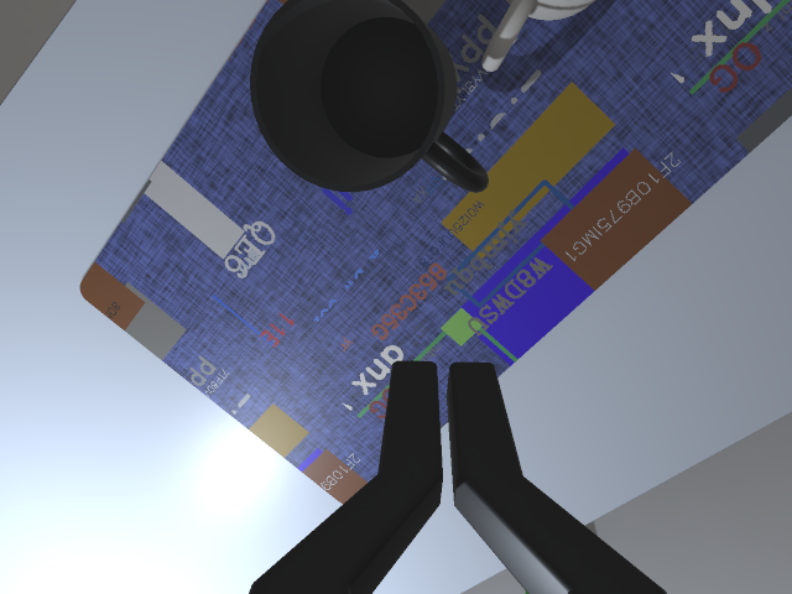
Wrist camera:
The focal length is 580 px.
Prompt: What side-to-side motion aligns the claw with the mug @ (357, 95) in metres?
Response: left: 0.038 metres

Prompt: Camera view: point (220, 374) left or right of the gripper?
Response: left

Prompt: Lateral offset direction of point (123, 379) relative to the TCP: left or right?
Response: left

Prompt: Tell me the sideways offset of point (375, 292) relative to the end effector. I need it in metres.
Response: left: 0.028 metres

